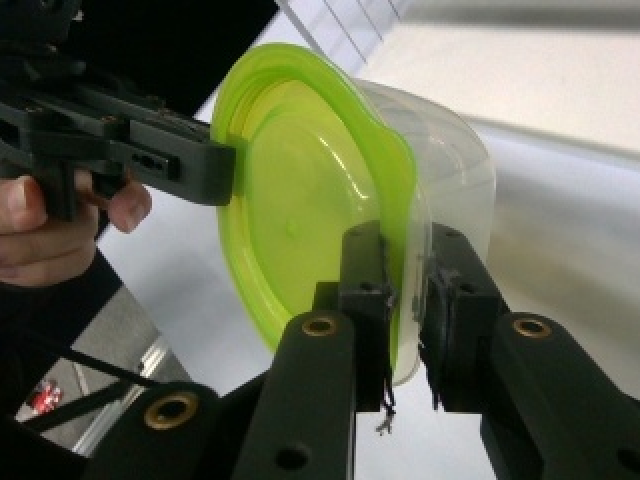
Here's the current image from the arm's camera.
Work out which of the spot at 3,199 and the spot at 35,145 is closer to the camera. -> the spot at 35,145
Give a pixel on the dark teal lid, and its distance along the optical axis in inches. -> I can't tell, because I don't see any dark teal lid.
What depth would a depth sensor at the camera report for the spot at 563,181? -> about 9.0 inches
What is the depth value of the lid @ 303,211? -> about 6.2 inches
